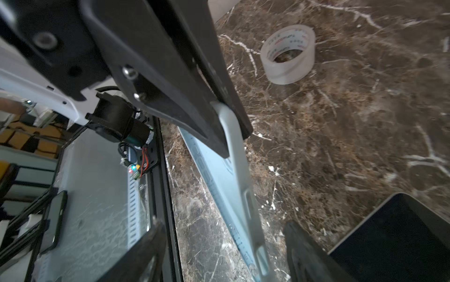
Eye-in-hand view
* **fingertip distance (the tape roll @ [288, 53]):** 36.4 centimetres
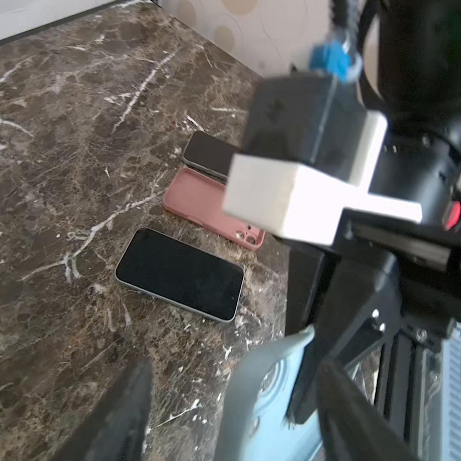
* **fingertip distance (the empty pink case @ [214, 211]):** 30.4 centimetres
